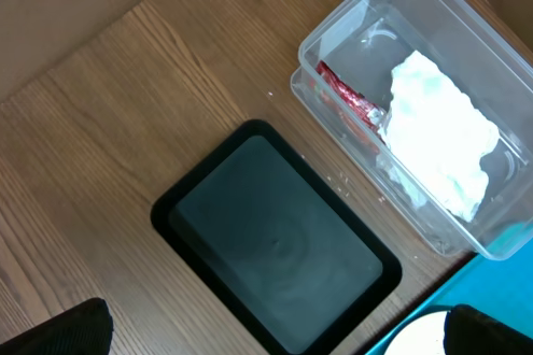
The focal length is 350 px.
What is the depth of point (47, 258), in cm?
43.9
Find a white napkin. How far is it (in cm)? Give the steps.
Pixel: (437, 133)
Edges: (392, 87), (487, 182)
Size in the image = sqrt((487 - 392)^2 + (182 - 87)^2) = 134 px
Actual size ≈ 17.4 cm
Depth = focal length * actual size / size in the image = 350 * 17.4 / 134 = 45.4 cm
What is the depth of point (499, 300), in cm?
45.4
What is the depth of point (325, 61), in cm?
46.7
